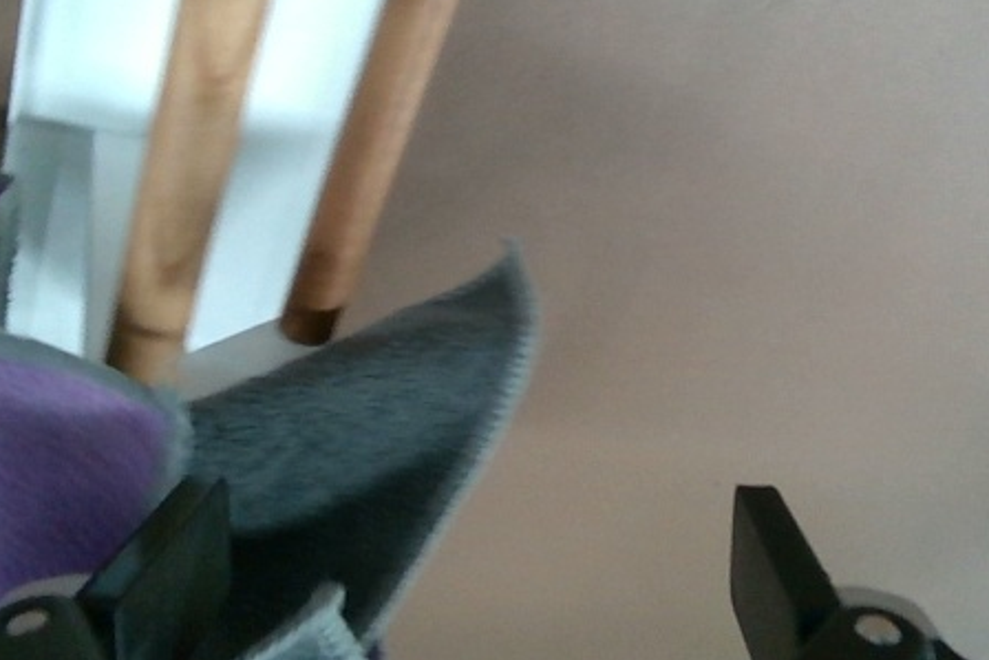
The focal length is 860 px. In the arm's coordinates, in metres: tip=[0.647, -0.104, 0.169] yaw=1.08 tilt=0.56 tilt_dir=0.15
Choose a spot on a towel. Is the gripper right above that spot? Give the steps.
Towel: pixel (354, 455)
Spot straight below the gripper: (332, 158)
Gap right in the picture ≈ -0.017 m, ignoring height (the point only appears right of the landing spot because of the viewpoint)
Gap up in the picture ≈ -0.021 m
Picture right, in the arm's axes = (cos(yaw), sin(yaw)) = (cos(1.08), sin(1.08)) = (0.471, 0.882)
Picture up, in the arm's axes = (-sin(yaw), cos(yaw)) = (-0.882, 0.471)
Move = gap right × picture right + gap up × picture up = -0.017 × (0.471, 0.882) + (-0.021) × (-0.882, 0.471) = (0.011, -0.025) m
Goal = tip + move = (0.647, -0.104) + (0.011, -0.025) = (0.658, -0.129) m
Distance to move = √(0.011² + (-0.025)²) = 0.027 m
Lined up (within 0.02 m)? 0.027 ≥ 0.02, so no
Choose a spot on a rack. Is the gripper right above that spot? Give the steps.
Rack: pixel (124, 3)
Spot straight below the gripper: (332, 158)
Gap right in the picture ≈ -0.053 m
Gap up in the picture ≈ 0.063 m
Picture right, in the arm's axes = (cos(yaw), sin(yaw)) = (cos(1.08), sin(1.08)) = (0.471, 0.882)
Picture up, in the arm's axes = (-sin(yaw), cos(yaw)) = (-0.882, 0.471)
Move = gap right × picture right + gap up × picture up = -0.053 × (0.471, 0.882) + 0.063 × (-0.882, 0.471) = (-0.081, -0.017) m
Goal = tip + move = (0.647, -0.104) + (-0.081, -0.017) = (0.566, -0.121) m
Distance to move = √((-0.081)² + (-0.017)²) = 0.083 m
Lined up (within 0.02 m)? 0.083 ≥ 0.02, so no
